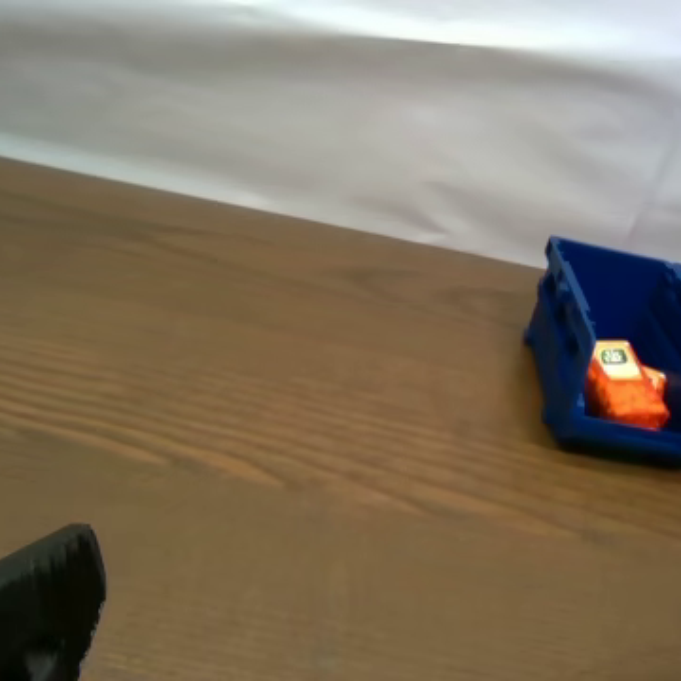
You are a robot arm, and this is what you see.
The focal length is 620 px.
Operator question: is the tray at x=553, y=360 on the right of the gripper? Yep.
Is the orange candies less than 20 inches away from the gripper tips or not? Yep.
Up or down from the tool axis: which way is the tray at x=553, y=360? Down.
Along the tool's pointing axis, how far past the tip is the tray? 11.6 inches.
